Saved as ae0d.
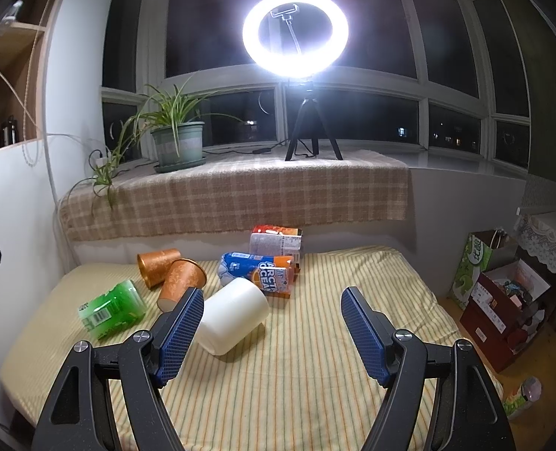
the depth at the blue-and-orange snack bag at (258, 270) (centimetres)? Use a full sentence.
Measured from the camera, the blue-and-orange snack bag at (258, 270) is 35.4 cm away.
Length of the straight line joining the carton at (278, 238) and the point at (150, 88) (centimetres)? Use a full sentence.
The actual distance between the carton at (278, 238) and the point at (150, 88) is close to 112.5 cm.
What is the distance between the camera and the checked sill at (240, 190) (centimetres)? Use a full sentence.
The distance from the camera to the checked sill at (240, 190) is 44.6 cm.
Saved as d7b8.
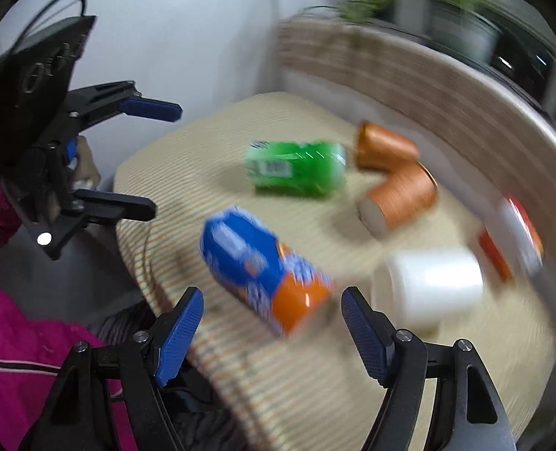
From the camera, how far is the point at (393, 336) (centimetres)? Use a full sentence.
Along the camera's viewing axis, the point at (393, 336) is 7.0 cm out.
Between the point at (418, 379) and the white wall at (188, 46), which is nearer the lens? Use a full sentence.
Of the white wall at (188, 46) and the point at (418, 379), nearest the camera position is the point at (418, 379).
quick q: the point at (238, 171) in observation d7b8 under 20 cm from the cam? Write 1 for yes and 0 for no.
0
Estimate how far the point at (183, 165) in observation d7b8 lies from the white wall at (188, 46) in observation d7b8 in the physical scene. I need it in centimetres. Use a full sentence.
Between the white wall at (188, 46) in observation d7b8 and the point at (183, 165) in observation d7b8, the distance is 29.3 cm.
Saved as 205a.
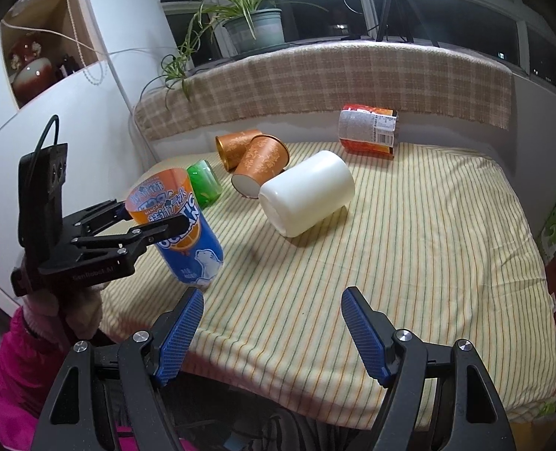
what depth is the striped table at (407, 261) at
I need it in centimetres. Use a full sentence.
The striped table at (407, 261) lies at roughly 20.7 cm from the camera.
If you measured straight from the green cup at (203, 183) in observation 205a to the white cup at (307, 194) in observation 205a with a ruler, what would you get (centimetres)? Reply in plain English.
Straight-line distance, the green cup at (203, 183) in observation 205a to the white cup at (307, 194) in observation 205a: 17.7 cm.
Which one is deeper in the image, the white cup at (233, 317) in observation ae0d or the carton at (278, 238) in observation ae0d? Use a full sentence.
In terms of distance to the camera, between the carton at (278, 238) in observation ae0d and the white cup at (233, 317) in observation ae0d the larger belongs to the carton.
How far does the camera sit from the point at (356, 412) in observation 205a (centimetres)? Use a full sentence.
From where the picture was taken, the point at (356, 412) in observation 205a is about 12.7 cm away.
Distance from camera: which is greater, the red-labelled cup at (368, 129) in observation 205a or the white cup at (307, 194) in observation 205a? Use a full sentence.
Comparing the white cup at (307, 194) in observation 205a and the red-labelled cup at (368, 129) in observation 205a, the more distant object is the red-labelled cup.
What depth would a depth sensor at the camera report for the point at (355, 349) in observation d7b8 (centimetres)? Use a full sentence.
Along the camera's viewing axis, the point at (355, 349) in observation d7b8 is 17.0 cm out.
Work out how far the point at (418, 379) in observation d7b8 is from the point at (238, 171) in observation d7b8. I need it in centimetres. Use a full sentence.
From the point at (418, 379) in observation d7b8 to the point at (238, 171) in observation d7b8 it is 30.3 cm.
